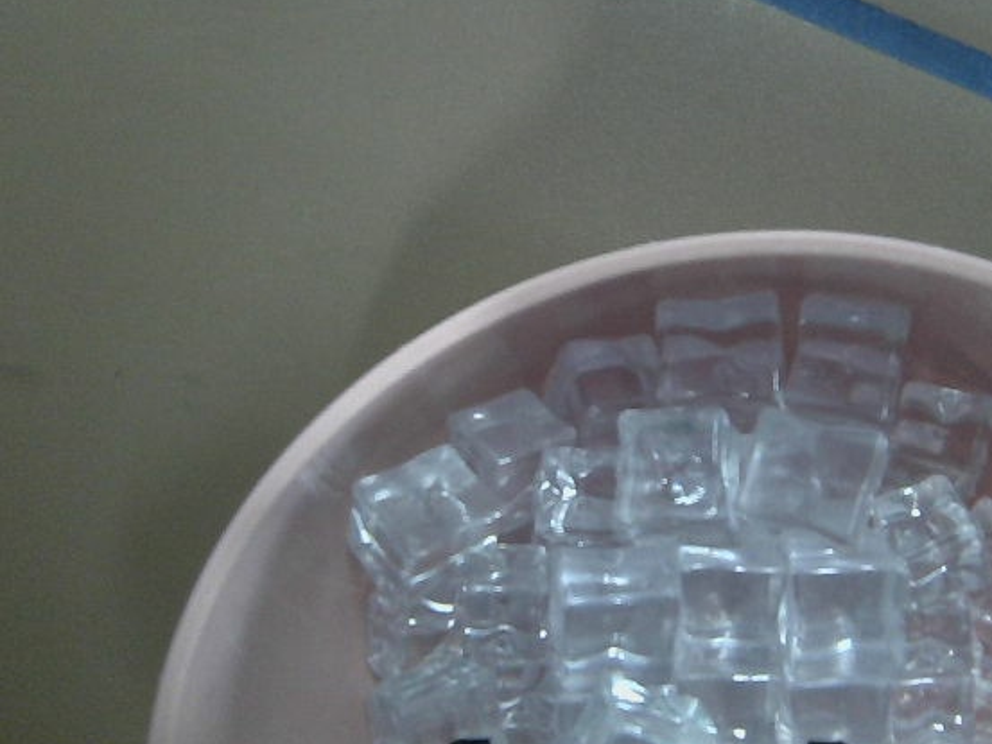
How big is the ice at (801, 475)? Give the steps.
Real size ≈ 2.6 cm
Edge pixels: (747, 466), (874, 489)
Size in pixels = √((874 − 747)² + (489 − 466)²) = 129 px
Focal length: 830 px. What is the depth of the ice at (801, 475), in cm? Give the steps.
Distance from the camera = focal length × real size ÷ size in pixels = 830 × 2.6 ÷ 129 = 16.7 cm
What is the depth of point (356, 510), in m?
0.17
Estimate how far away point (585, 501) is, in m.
0.17
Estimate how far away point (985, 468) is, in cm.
18.3
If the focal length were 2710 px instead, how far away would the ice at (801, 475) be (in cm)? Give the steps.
Distance from the camera = focal length × real size ÷ size in pixels = 2710 × 2.6 ÷ 129 = 54.6 cm
